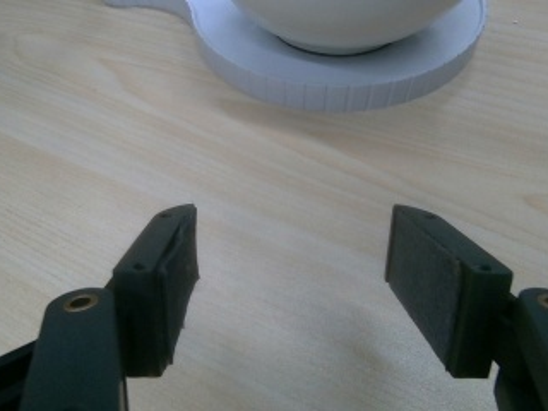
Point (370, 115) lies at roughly 183 millimetres from the camera.
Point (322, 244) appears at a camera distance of 145 millimetres.
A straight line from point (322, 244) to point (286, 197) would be 26 millimetres long.
